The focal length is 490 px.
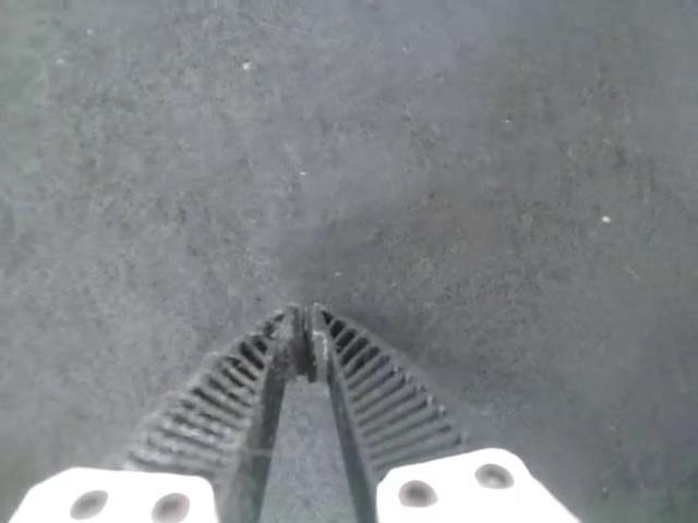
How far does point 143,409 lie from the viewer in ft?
0.44

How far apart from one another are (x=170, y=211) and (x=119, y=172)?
17mm

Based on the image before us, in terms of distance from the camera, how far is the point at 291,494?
0.440 ft

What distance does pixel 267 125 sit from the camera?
5.14 inches

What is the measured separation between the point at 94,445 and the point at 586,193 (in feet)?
0.48

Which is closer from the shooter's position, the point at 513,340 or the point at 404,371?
the point at 404,371

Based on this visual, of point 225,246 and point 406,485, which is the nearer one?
point 406,485

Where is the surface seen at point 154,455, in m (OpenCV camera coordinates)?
(-0.030, 0.033, 0.080)

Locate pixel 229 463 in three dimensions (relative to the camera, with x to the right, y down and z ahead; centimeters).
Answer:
(-1.8, 3.4, 7.9)

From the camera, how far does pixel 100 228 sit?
0.434 ft

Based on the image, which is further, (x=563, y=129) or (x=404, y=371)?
(x=563, y=129)

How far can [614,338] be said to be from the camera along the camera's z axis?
0.13 m

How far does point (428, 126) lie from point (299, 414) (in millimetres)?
83

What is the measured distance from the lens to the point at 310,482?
0.13 meters

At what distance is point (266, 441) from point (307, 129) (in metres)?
0.08

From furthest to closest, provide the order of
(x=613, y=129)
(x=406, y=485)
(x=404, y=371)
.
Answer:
(x=613, y=129) > (x=404, y=371) > (x=406, y=485)

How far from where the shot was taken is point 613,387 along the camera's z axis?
0.13m

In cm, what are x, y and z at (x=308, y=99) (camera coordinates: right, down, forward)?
(-0.9, -4.0, 13.0)

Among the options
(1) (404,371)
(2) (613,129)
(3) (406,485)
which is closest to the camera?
(3) (406,485)

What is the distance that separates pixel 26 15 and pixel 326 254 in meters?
0.10

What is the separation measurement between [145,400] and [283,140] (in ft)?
0.26

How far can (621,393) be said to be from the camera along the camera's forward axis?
13.3 centimetres

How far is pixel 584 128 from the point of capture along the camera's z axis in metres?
0.13
